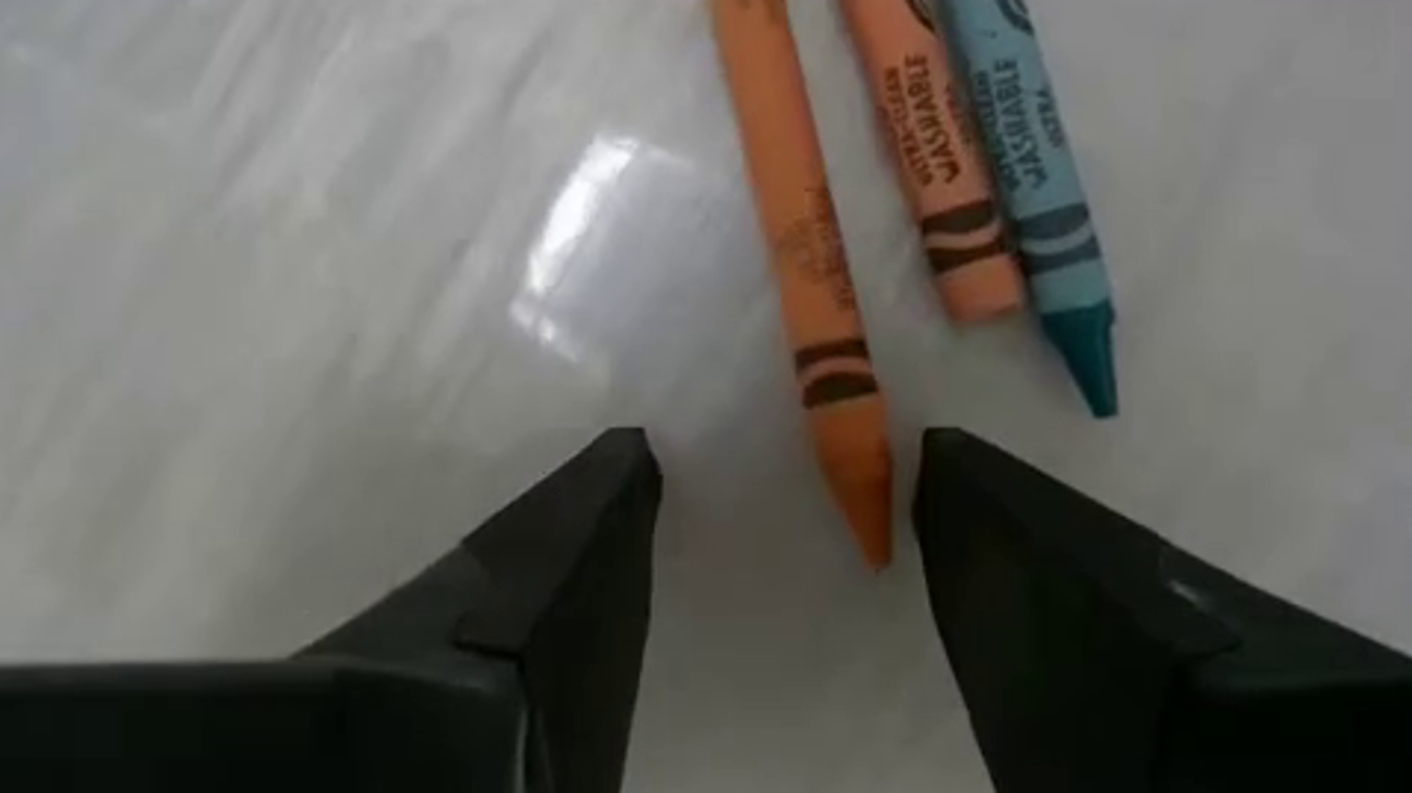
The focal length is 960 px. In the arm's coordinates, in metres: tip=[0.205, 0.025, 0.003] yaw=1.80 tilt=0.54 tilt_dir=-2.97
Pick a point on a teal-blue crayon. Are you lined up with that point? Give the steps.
Teal-blue crayon: pixel (1006, 63)
Where the gripper would land: (784, 469)
Offset right in the picture ≈ 0.022 m
Offset up in the picture ≈ 0.042 m
Picture right, in the arm's axes = (cos(yaw), sin(yaw)) = (cos(1.80), sin(1.80)) = (-0.227, 0.974)
Picture up, in the arm's axes = (-sin(yaw), cos(yaw)) = (-0.974, -0.227)
Move = offset right × picture right + offset up × picture up = 0.022 × (-0.227, 0.974) + 0.042 × (-0.974, -0.227) = (-0.046, 0.012) m
Target = tip + move = (0.205, 0.025) + (-0.046, 0.012) = (0.159, 0.037) m
Length of the move = √((-0.046)² + 0.012²) = 0.048 m
Lined up (within 0.02 m)? 0.048 ≥ 0.02, so no
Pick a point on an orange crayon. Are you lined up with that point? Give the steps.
Orange crayon: pixel (776, 181)
Where the gripper would land: (784, 469)
Offset right in the picture ≈ -0.002 m
Offset up in the picture ≈ 0.029 m
Picture right, in the arm's axes = (cos(yaw), sin(yaw)) = (cos(1.80), sin(1.80)) = (-0.227, 0.974)
Picture up, in the arm's axes = (-sin(yaw), cos(yaw)) = (-0.974, -0.227)
Move = offset right × picture right + offset up × picture up = -0.002 × (-0.227, 0.974) + 0.029 × (-0.974, -0.227) = (-0.028, -0.009) m
Target = tip + move = (0.205, 0.025) + (-0.028, -0.009) = (0.177, 0.016) m
Length of the move = √((-0.028)² + (-0.009)²) = 0.029 m
Lined up (within 0.02 m)? 0.029 ≥ 0.02, so no
